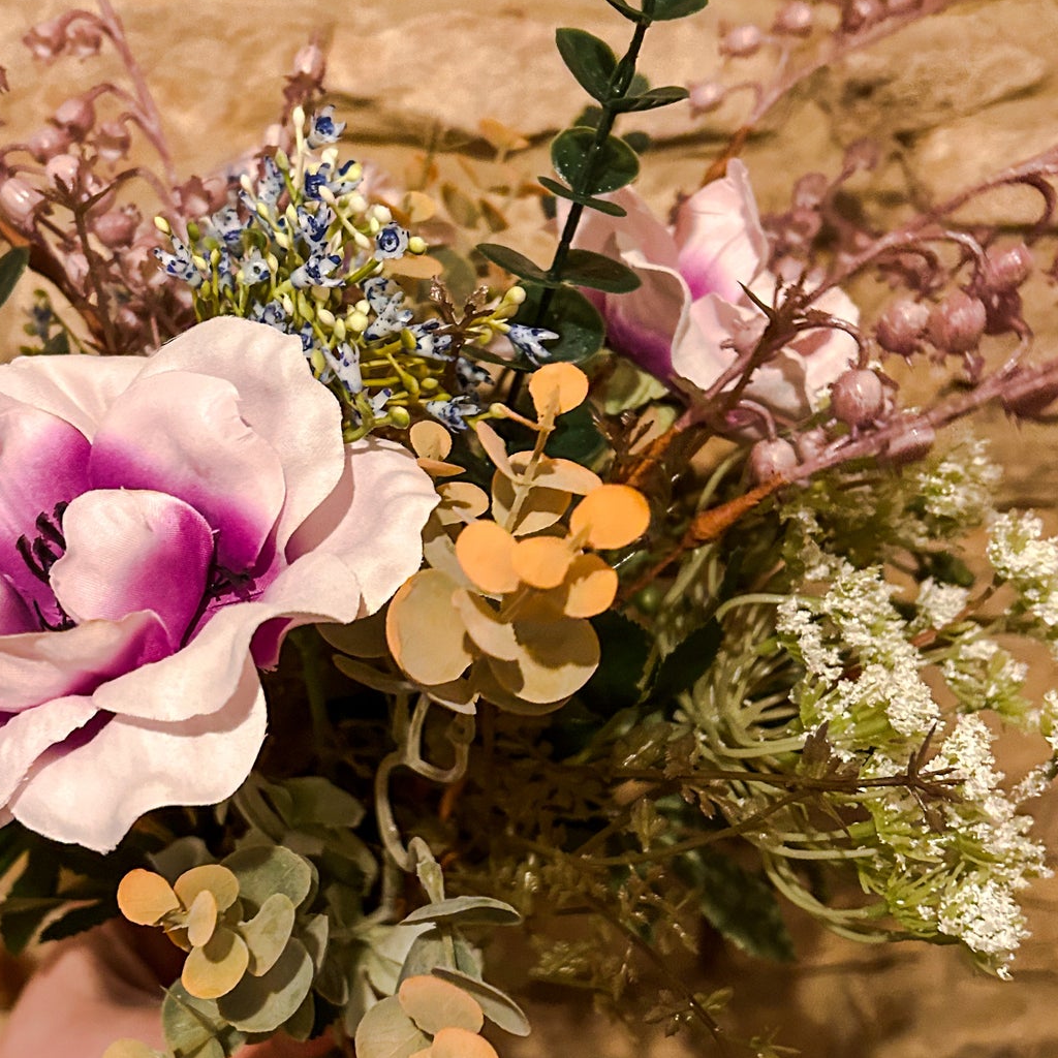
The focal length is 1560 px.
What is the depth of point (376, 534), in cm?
29.7
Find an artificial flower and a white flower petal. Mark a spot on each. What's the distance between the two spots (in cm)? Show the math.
Artificial flower: at (113, 574), depth: about 29.7 cm
White flower petal: at (145, 769), depth: about 28.4 cm
Difference in the image plane: about 3.7 cm
Depth difference = 29.7 - 28.4 = 1.3 cm
Total distance = sqrt(difference in the image plane^2 + depth difference^2) = sqrt(3.7^2 + 1.3^2) = 3.9 cm
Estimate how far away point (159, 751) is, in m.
0.285
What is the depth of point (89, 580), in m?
0.296
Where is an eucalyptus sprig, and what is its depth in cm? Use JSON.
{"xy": [616, 74], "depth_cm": 32.0}
